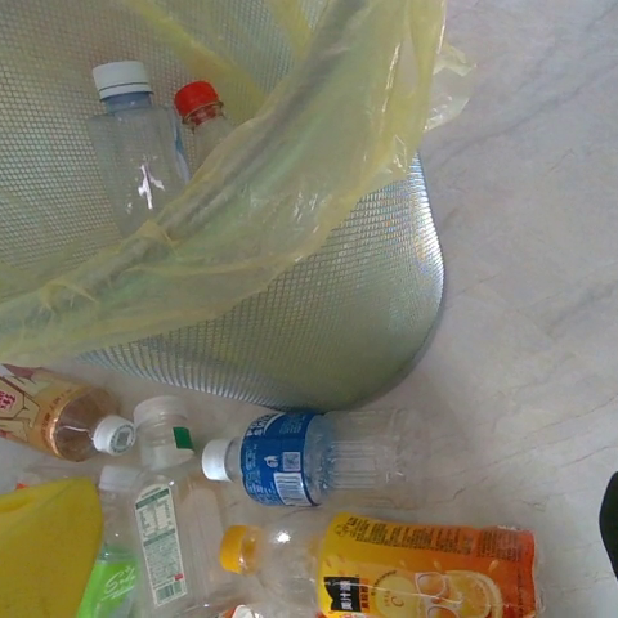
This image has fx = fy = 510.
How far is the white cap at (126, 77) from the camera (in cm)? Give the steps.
Real size ≈ 3.2 cm
Opposite edges: (95, 82), (147, 75)
Apparent size = √((147 - 95)² + (82 - 75)²) = 52 px
Distance = focal length × real size / apparent size = 510 × 3.2 / 52 = 31.4 cm
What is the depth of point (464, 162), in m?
0.436
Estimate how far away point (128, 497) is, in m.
0.370
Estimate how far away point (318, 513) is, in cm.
34.5
